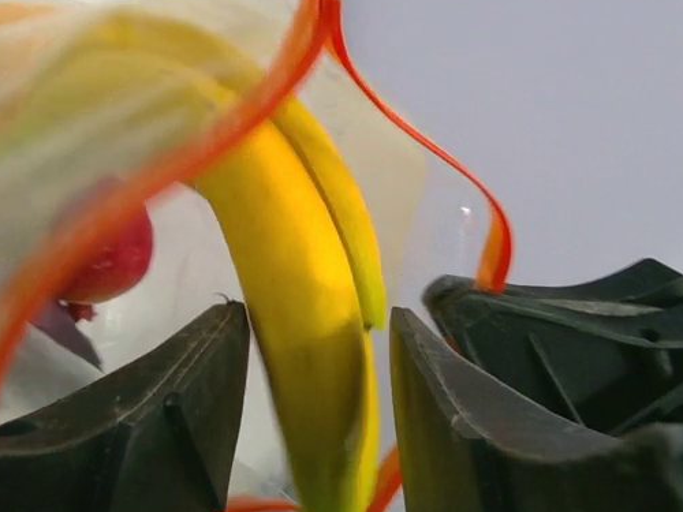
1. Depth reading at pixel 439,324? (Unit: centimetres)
20.3 centimetres
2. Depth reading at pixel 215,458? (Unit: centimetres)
12.1 centimetres
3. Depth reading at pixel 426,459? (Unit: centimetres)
9.6 centimetres
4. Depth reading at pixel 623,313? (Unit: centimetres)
22.6 centimetres
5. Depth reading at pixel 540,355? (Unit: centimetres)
20.9 centimetres
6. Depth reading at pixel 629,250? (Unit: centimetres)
71.5 centimetres
